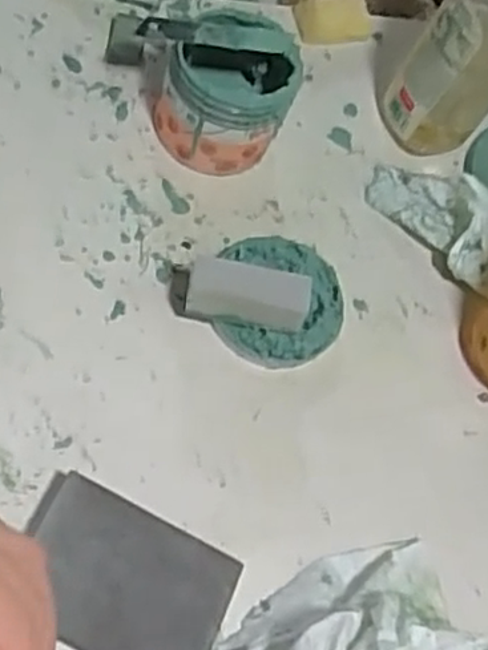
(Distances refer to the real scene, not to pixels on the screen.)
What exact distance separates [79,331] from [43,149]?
124mm

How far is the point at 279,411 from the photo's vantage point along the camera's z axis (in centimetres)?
50.1

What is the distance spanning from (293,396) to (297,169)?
164mm

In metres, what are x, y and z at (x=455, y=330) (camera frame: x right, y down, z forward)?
(0.137, 0.003, 0.564)

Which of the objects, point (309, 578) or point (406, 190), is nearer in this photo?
point (309, 578)

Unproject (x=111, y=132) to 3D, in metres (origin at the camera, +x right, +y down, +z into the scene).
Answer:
(-0.088, -0.128, 0.555)

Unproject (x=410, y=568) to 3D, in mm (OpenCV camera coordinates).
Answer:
(88, 129, 473)

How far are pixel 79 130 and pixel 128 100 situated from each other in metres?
0.042

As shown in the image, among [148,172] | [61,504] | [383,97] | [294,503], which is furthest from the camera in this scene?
[383,97]

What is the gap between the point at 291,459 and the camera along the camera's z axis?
1.606 feet

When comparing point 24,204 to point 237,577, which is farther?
point 24,204

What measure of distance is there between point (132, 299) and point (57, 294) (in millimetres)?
44

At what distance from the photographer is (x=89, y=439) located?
1.524ft

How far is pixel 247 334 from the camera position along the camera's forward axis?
50.2 cm

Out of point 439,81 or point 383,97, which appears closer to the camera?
point 439,81

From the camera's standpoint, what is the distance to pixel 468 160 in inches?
25.01

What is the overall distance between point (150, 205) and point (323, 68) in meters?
0.190

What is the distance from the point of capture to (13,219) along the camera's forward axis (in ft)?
1.630

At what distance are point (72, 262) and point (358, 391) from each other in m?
0.188

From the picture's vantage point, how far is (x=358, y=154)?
59.9cm

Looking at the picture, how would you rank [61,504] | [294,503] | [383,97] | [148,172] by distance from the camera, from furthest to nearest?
[383,97], [148,172], [294,503], [61,504]

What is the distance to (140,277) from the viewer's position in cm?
51.4

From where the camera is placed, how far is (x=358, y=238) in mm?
574
